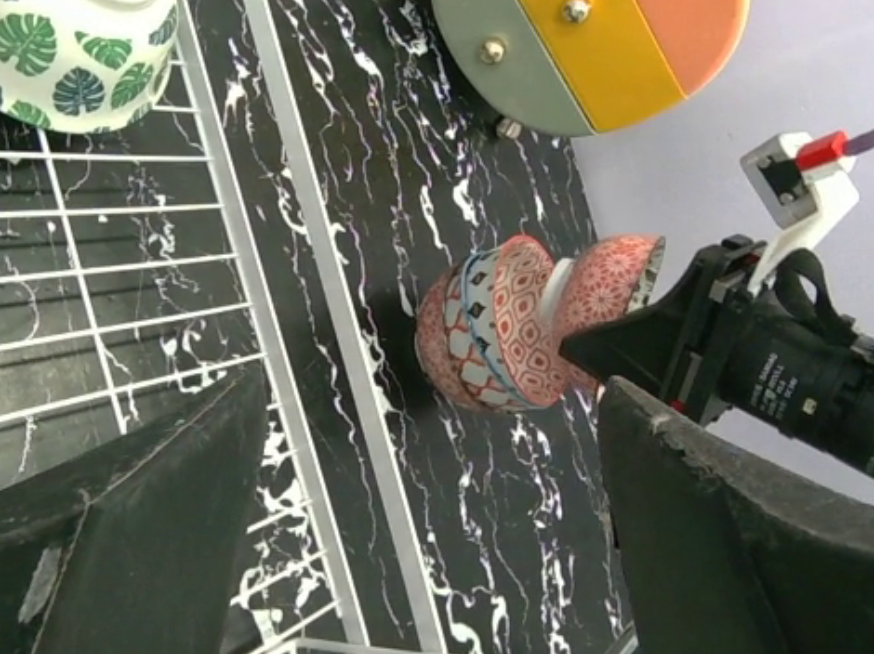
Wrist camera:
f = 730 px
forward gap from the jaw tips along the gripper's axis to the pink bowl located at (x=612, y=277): 20.7 cm
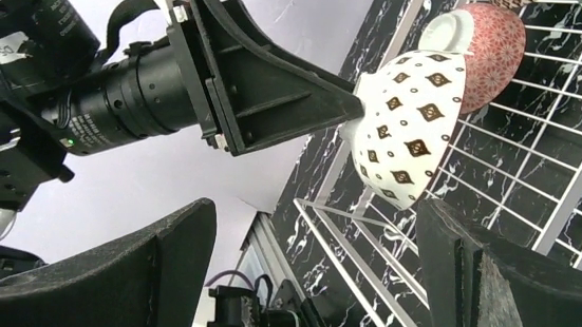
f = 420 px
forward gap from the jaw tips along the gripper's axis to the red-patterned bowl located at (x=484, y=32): 24.1 cm
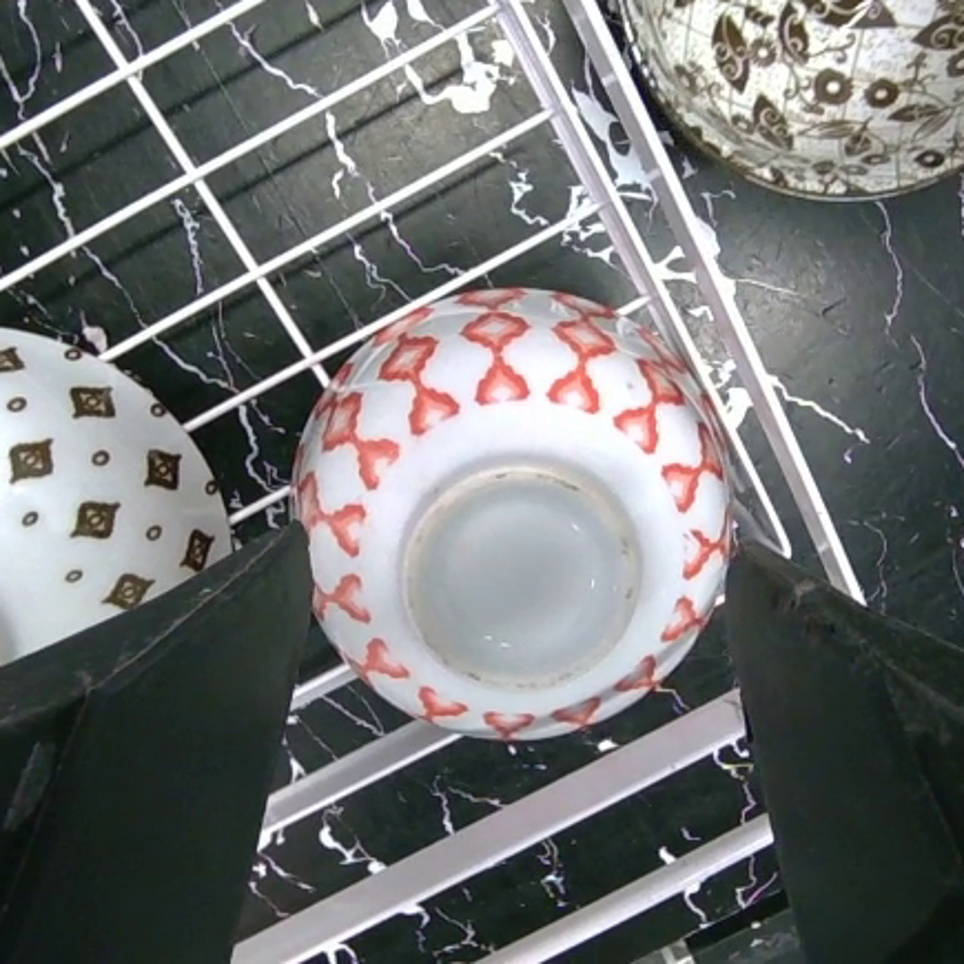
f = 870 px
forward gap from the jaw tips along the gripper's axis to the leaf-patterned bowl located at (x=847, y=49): 13.4 cm
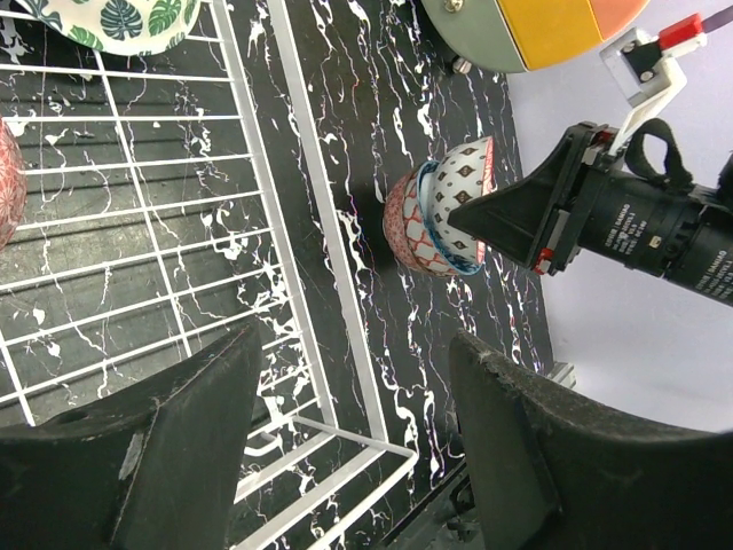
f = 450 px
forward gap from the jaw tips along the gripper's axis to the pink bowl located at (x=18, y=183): 8.2 cm
